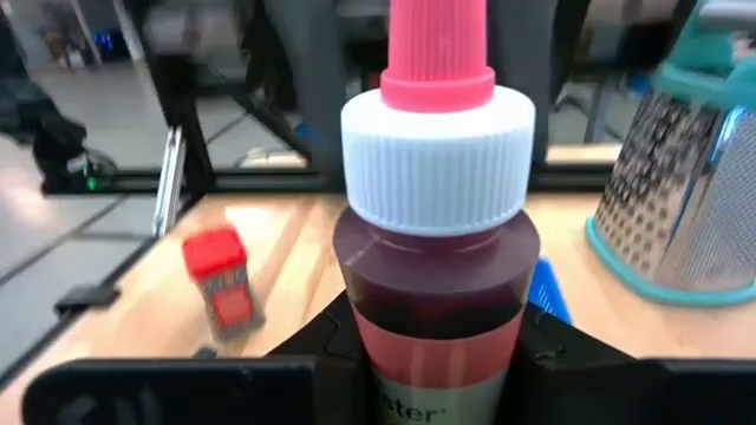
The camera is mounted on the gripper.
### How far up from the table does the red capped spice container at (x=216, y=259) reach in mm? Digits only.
84

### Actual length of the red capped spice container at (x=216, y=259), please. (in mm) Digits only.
98

